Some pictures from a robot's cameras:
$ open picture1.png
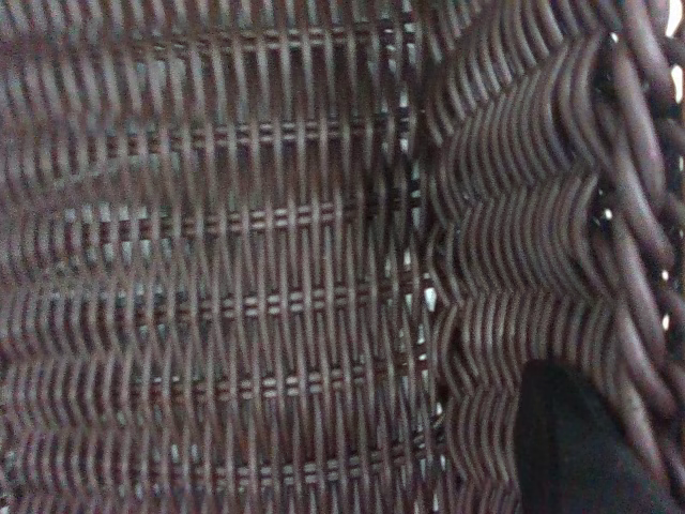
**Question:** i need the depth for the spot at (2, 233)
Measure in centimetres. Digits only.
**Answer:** 22.0

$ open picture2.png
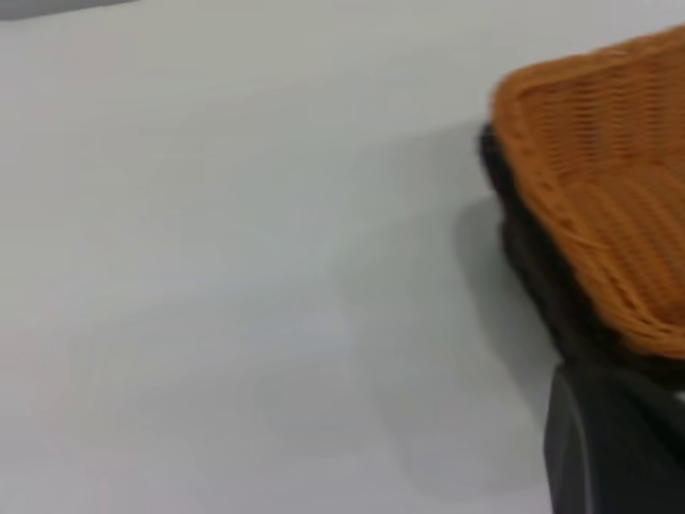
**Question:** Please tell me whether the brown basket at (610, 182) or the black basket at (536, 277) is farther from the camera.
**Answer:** brown basket

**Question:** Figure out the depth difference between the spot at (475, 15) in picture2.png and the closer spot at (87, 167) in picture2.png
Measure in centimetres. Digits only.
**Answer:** 9.9

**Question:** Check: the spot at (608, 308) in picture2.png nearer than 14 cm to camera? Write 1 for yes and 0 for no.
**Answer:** 0

